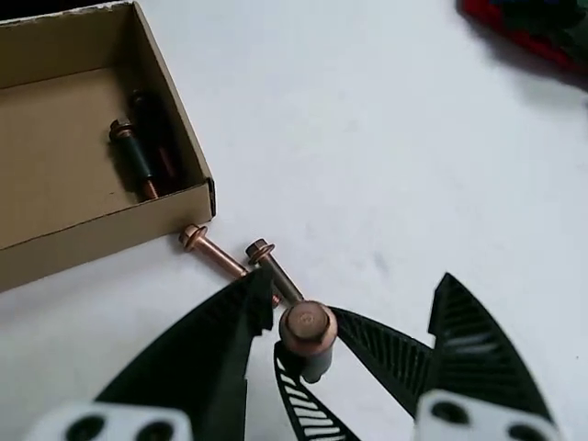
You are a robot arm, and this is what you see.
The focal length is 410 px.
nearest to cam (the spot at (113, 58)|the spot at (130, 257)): spot at (130, 257)
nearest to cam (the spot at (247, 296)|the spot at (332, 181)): spot at (247, 296)
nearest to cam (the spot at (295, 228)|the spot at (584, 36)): spot at (295, 228)
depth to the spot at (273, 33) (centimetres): 37.1
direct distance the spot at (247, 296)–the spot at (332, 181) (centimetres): 21.3
